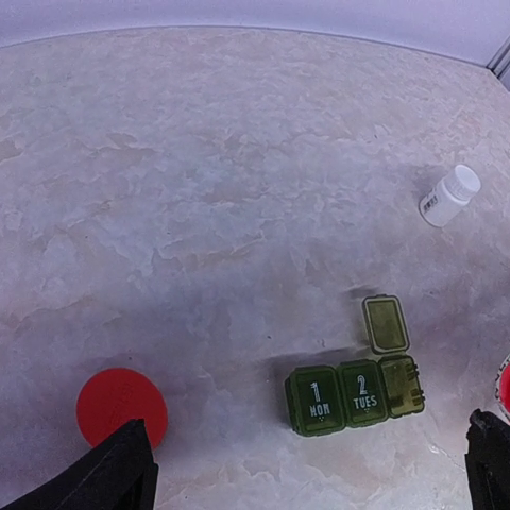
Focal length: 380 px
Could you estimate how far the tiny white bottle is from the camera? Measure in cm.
30.6

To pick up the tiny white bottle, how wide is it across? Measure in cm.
3.2

